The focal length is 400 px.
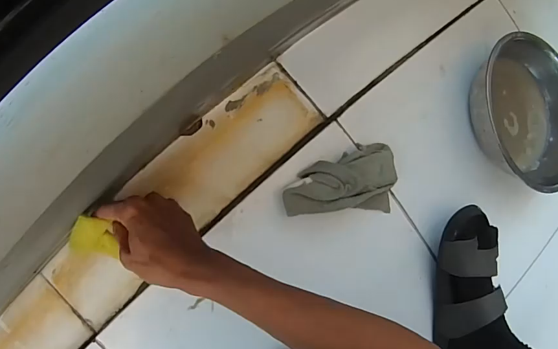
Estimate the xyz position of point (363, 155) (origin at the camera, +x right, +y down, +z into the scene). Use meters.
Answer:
(0.099, -0.024, 0.464)

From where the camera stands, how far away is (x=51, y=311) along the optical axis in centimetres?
42.6

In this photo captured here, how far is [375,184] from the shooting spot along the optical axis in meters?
0.45

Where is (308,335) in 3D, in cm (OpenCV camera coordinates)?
(2.4, 12.8, 30.0)

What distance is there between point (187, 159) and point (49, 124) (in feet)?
0.80

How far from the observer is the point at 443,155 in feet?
1.73

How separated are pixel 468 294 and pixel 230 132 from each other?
1.226ft

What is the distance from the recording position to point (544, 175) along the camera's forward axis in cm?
51.1

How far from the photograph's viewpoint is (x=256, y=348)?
1.491 feet

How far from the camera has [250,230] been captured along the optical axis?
17.60 inches

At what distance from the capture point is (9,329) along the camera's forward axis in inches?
16.03

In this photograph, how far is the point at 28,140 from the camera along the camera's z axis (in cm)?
22.7

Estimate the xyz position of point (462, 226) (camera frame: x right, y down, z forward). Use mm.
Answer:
(227, 56, 455)

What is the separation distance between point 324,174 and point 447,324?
0.872 feet

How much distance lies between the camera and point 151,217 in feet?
1.14
